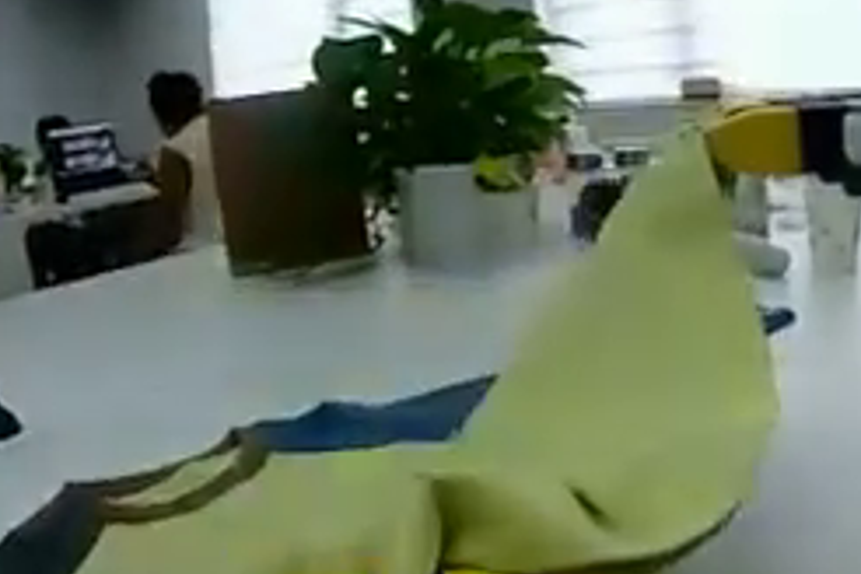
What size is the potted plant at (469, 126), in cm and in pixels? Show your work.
Physical size ≈ 34.2 cm
Opposite edges: (414, 16), (527, 242)
Size in the image = √((527 - 414)² + (242 - 16)²) = 253 px
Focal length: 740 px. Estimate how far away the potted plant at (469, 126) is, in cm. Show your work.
Depth = focal length × physical size / size in the image = 740 × 34.2 / 253 = 100.0 cm
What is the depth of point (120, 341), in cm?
74.0
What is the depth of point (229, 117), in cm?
101.0
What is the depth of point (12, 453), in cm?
46.3
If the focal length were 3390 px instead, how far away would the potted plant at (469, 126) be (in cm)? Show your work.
Depth = focal length × physical size / size in the image = 3390 × 34.2 / 253 = 458.3 cm
